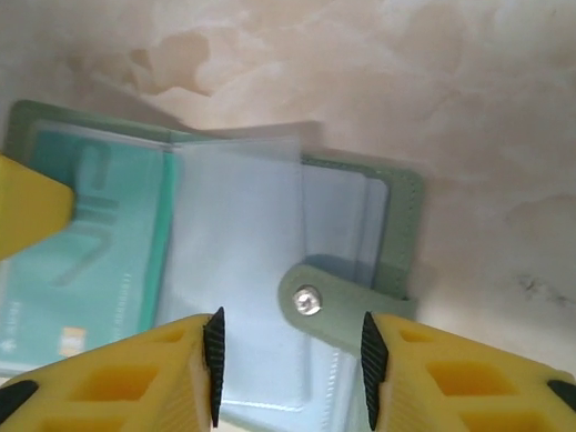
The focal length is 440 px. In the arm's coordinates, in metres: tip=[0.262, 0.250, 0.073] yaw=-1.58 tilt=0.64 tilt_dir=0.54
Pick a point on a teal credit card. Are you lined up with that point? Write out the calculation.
Teal credit card: at (79, 292)
Where the gripper would land if it went straight down: (348, 292)
Gap right in the image ≈ -0.103 m
Gap up in the image ≈ -0.006 m
Image right, in the arm's axes = (cos(yaw), sin(yaw)) = (cos(-1.58), sin(-1.58)) = (-0.009, -1.000)
Image up, in the arm's axes = (-sin(yaw), cos(yaw)) = (1.000, -0.009)
Move = gap right × image right + gap up × image up = -0.103 × (-0.009, -1.000) + (-0.006) × (1.000, -0.009) = (-0.005, 0.103) m
Goal = tip + move = (0.262, 0.250) + (-0.005, 0.103) = (0.257, 0.353) m
Length of the move = √((-0.005)² + 0.103²) = 0.103 m
Lined up (within 0.02 m)? 0.103 ≥ 0.02, so no
